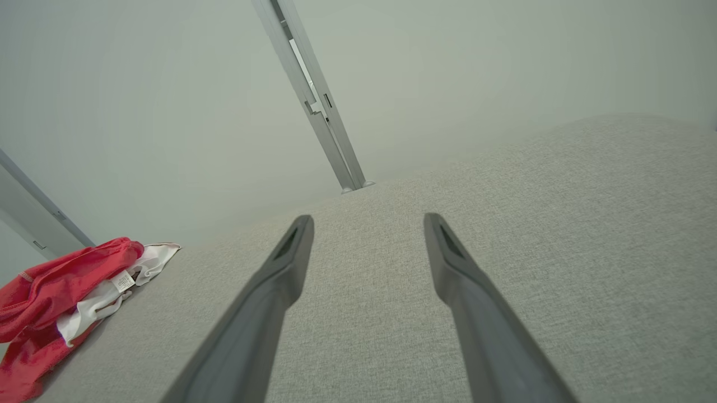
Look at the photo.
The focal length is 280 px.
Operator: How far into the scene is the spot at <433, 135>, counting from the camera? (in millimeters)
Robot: 720 millimeters
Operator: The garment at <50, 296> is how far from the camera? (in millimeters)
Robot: 377 millimeters
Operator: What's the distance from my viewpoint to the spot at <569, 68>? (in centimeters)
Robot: 62.0 centimeters
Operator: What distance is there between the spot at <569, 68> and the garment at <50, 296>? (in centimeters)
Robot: 106.5 centimeters
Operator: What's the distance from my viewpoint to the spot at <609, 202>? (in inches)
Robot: 10.2 inches
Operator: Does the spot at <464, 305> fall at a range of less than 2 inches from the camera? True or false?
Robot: false
